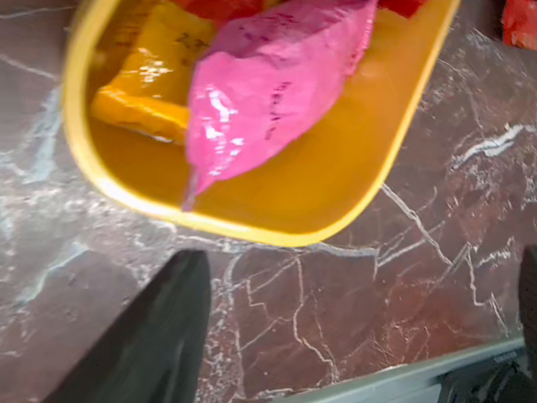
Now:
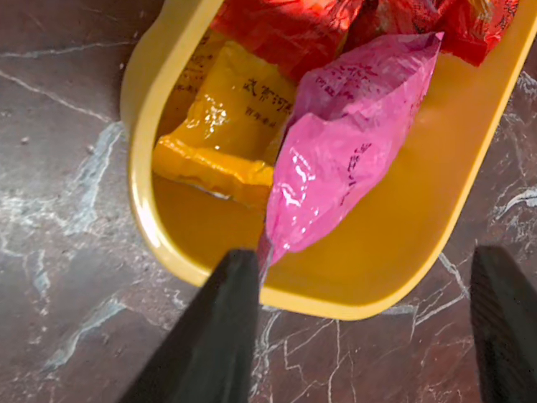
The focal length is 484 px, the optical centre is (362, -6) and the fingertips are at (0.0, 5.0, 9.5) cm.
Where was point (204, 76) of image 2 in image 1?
[139, 31]
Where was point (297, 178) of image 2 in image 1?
[216, 111]
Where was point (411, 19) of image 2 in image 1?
out of view
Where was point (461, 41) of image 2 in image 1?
out of view
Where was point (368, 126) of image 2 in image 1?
[285, 65]
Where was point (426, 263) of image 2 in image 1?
[367, 195]
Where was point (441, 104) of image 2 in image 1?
[382, 57]
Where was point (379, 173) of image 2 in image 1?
[307, 112]
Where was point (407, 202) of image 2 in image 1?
[350, 145]
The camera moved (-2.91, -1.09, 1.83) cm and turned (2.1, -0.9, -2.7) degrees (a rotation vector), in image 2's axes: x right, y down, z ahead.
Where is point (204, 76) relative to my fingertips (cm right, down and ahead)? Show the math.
In image 1: (139, 31)
Lens distortion: small
Corrected for the turn = (139, 31) rotated by (-2.1, 0.9, 2.7) degrees = (146, 38)
Shift in x = 146 - 204 = -58 px
Pixels from centre = 146 - 362 = -216 px
Depth = (focal length · move right - pixels from centre · move ahead) / shift = (484 · (-2.91) - (-216) · 1.83) / (-58) = (-1408.44 - (-395.28)) / (-58) = -1013.16 / (-58) = 17.5 cm
Right of the camera ≈ -5.7 cm
Down from the camera ≈ 2.8 cm
From the fingertips = (right, down, depth) - fingertips = (-5.7, 2.8, 17.5) - (0.0, 5.0, 9.5) = (-5.7, -2.2, 8.0) cm
Is that point where the fingertips would close? no
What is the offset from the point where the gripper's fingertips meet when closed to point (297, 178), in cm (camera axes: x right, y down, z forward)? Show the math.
In image 1: (216, 111)
Lens distortion: small
Corrected for the turn = (216, 111) rotated by (-2.1, 0.9, 2.7) degrees = (217, 122)
Shift in x = 217 - 297 = -80 px
Pixels from centre = 217 - 362 = -145 px
Depth = (focal length · move right - pixels from centre · move ahead) / shift = (484 · (-2.91) - (-145) · 1.83) / (-80) = (-1408.44 - (-265.35)) / (-80) = -1143.09 / (-80) = 14.3 cm
Right of the camera ≈ -1.9 cm
Down from the camera ≈ 5.1 cm
From the fingertips = (right, down, depth) - fingertips = (-1.9, 5.1, 14.3) - (0.0, 5.0, 9.5) = (-1.9, 0.1, 4.8) cm
Is that point where the fingertips would close? no
